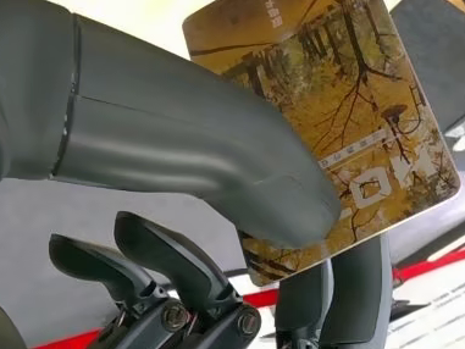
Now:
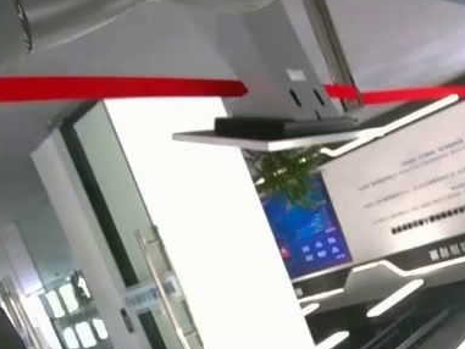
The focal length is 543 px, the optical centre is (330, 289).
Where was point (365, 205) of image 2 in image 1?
out of view
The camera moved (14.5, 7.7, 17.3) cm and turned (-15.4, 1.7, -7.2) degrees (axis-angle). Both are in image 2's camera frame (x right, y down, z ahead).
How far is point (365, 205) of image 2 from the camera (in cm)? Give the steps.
Match in image 1: out of view, so can't triangulate
Estimated depth ≈ 865.4 cm
